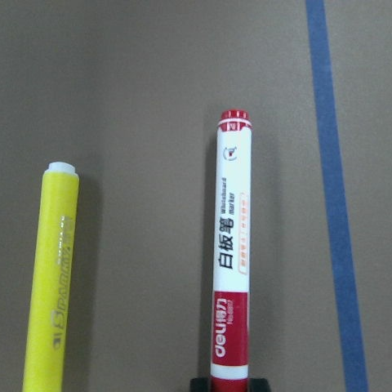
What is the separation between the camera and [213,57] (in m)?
0.195

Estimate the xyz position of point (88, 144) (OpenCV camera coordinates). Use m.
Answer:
(-0.052, -0.025, 0.185)

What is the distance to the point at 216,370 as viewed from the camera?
5.92 inches

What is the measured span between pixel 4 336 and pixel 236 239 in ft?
0.362

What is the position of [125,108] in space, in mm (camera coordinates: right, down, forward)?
(-35, -43, 189)

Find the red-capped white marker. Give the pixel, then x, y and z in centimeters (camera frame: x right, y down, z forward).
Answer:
(233, 261), at (1.6, 2.7, 15.6)

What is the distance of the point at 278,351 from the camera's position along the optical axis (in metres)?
0.166

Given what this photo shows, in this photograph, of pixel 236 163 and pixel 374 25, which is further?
pixel 374 25

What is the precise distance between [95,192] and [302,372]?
0.406 feet

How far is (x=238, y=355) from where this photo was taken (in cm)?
15.0

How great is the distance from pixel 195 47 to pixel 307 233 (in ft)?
0.361

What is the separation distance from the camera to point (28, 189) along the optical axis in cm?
18.1

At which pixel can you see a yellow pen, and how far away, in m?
(53, 286), 0.159 m

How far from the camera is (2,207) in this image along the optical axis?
17.9 cm

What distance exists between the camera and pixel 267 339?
16.7cm

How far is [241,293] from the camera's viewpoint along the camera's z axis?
15.5 centimetres

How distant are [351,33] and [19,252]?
7.78 inches

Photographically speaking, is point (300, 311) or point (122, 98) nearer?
point (300, 311)
